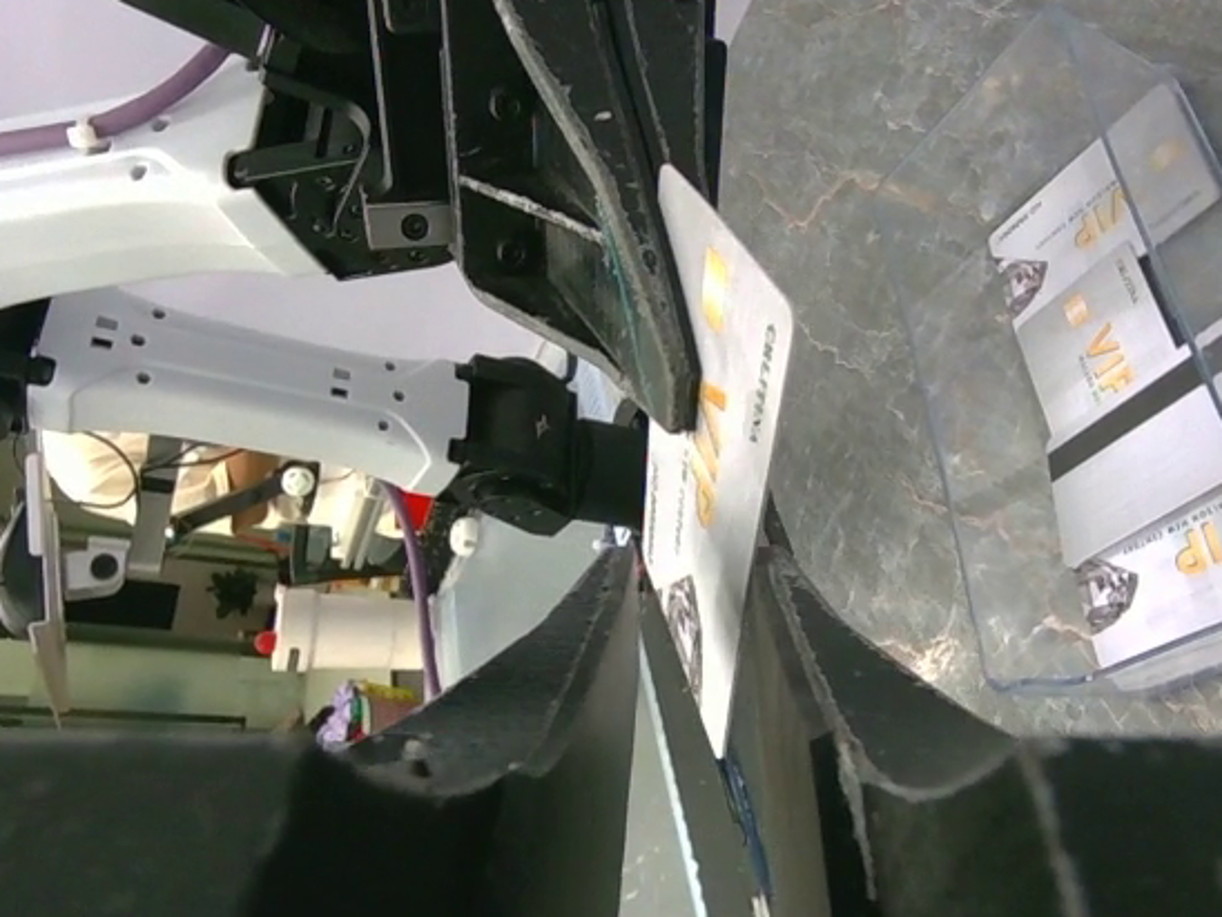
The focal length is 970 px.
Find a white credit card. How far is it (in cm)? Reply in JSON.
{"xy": [1071, 224], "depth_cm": 35.9}
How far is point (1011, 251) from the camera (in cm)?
38.5
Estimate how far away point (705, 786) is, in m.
0.510
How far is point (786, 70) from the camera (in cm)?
58.5
